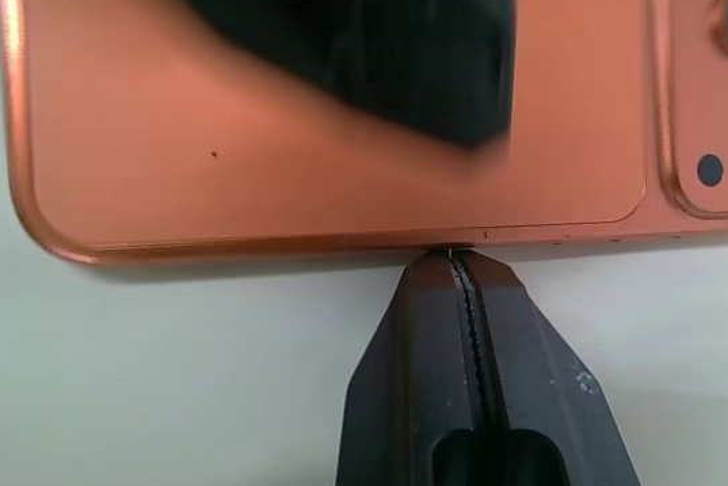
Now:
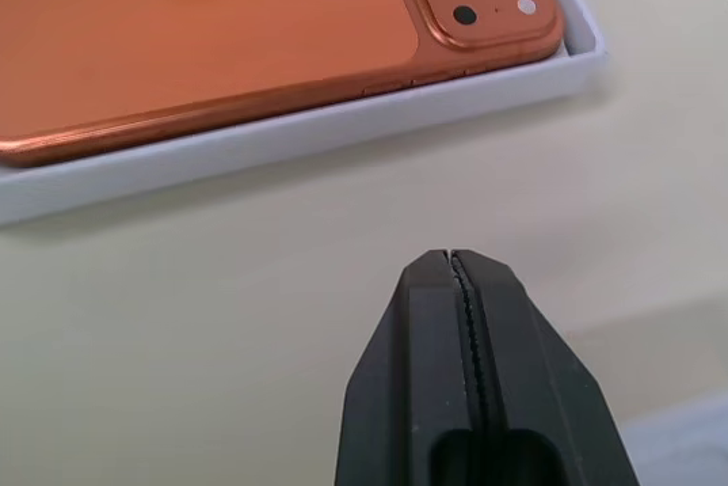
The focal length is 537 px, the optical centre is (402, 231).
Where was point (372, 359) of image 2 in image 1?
on the gripper
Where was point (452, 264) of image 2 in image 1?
on the gripper
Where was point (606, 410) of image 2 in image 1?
on the gripper
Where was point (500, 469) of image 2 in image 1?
on the gripper
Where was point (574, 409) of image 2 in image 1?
on the gripper
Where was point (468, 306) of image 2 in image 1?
on the gripper
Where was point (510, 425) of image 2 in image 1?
on the gripper
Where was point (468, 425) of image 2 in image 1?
on the gripper
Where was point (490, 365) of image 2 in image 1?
on the gripper
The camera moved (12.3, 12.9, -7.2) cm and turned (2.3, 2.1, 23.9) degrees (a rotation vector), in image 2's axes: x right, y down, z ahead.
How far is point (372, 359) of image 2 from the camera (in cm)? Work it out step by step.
Match in image 1: it moves with the camera, so can't triangulate
Depth by eye ≈ 7.0 cm
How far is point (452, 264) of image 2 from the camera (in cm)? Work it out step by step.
Match in image 1: it moves with the camera, so can't triangulate
Depth by eye ≈ 8.8 cm
